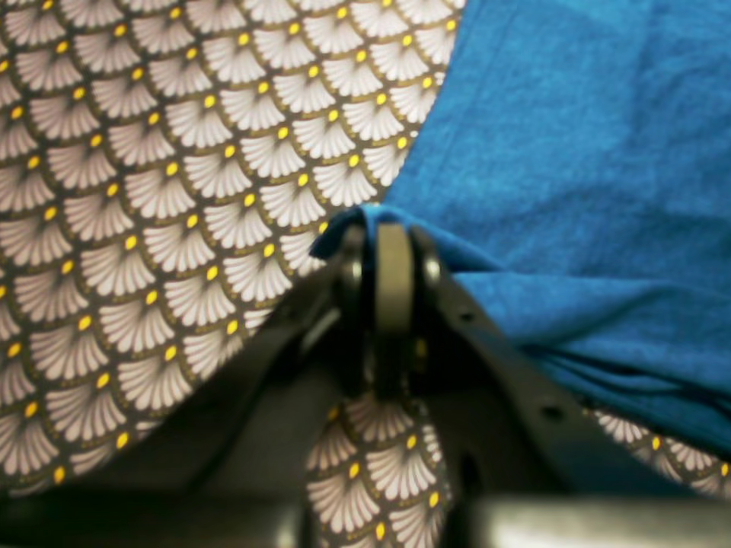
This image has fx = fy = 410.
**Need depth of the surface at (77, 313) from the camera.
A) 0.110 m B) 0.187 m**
B) 0.187 m

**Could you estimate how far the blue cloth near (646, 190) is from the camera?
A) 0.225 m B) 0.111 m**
A) 0.225 m

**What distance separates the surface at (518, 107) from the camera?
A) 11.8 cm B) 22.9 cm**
B) 22.9 cm

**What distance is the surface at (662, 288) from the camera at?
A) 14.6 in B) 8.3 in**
B) 8.3 in

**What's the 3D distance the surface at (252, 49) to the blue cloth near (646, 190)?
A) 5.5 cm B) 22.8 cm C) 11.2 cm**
B) 22.8 cm

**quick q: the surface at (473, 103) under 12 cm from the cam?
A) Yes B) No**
B) No

